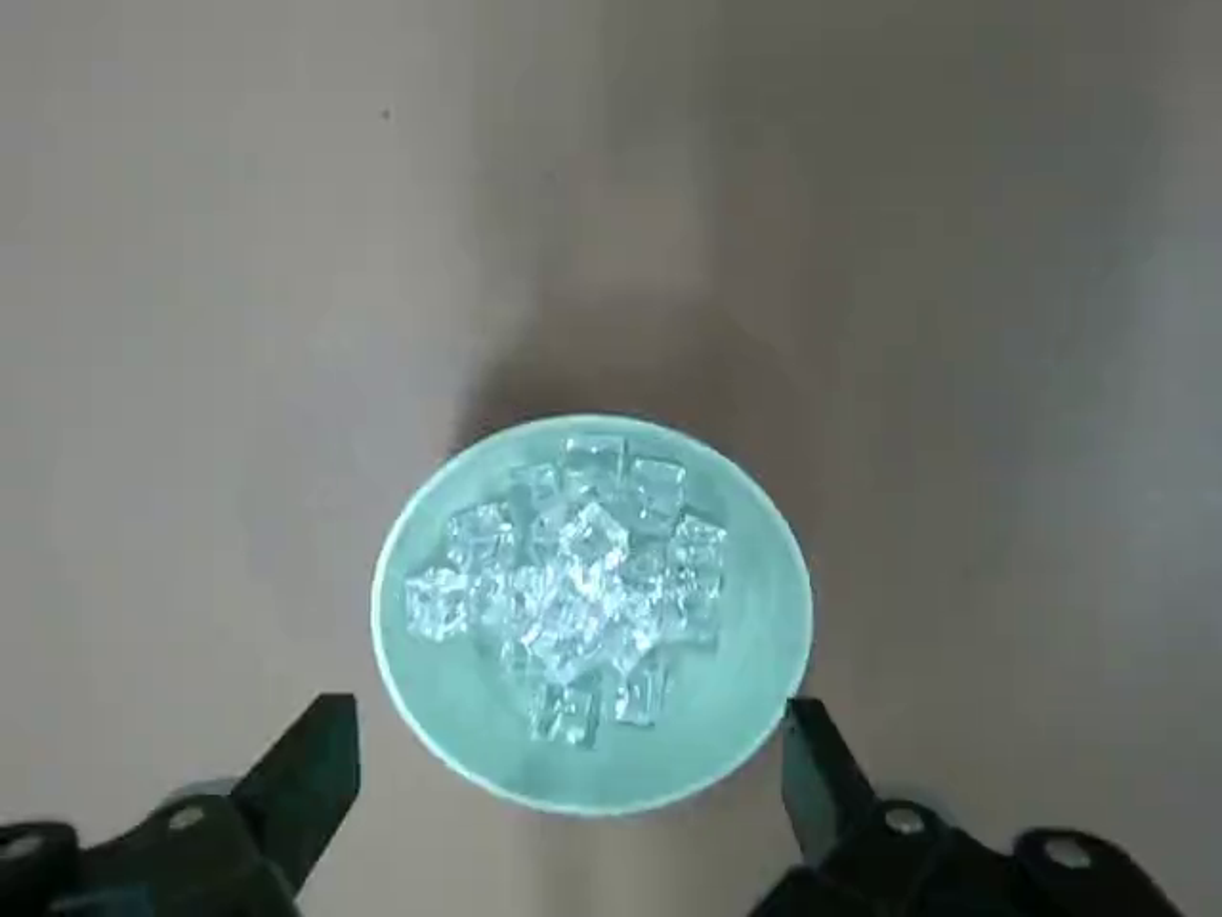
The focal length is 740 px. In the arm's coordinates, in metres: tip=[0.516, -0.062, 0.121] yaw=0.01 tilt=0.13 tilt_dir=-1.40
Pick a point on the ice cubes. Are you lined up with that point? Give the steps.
Ice cubes: at (583, 591)
Where the gripper would land: (588, 543)
Gap right in the picture ≈ -0.002 m
Gap up in the picture ≈ -0.017 m
Picture right, in the arm's axes = (cos(yaw), sin(yaw)) = (cos(0.01), sin(0.01)) = (1.000, 0.010)
Picture up, in the arm's axes = (-sin(yaw), cos(yaw)) = (-0.010, 1.000)
Move = gap right · picture right + gap up · picture up = -0.002 · (1.000, 0.010) + (-0.017) · (-0.010, 1.000) = (-0.002, -0.017) m
Target = tip + move = (0.516, -0.062) + (-0.002, -0.017) = (0.514, -0.079) m
Distance to move = √((-0.002)² + (-0.017)²) = 0.017 m
Lined up (within 0.02 m)? 0.017 < 0.02, so yes
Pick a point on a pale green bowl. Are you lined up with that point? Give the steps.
Pale green bowl: at (587, 772)
Where the gripper would land: (588, 543)
Gap right in the picture ≈ -0.002 m
Gap up in the picture ≈ -0.082 m
Picture right, in the arm's axes = (cos(yaw), sin(yaw)) = (cos(0.01), sin(0.01)) = (1.000, 0.010)
Picture up, in the arm's axes = (-sin(yaw), cos(yaw)) = (-0.010, 1.000)
Move = gap right · picture right + gap up · picture up = -0.002 · (1.000, 0.010) + (-0.082) · (-0.010, 1.000) = (-0.001, -0.082) m
Target = tip + move = (0.516, -0.062) + (-0.001, -0.082) = (0.515, -0.144) m
Distance to move = √((-0.001)² + (-0.082)²) = 0.082 m
Lined up (within 0.02 m)? 0.082 ≥ 0.02, so no
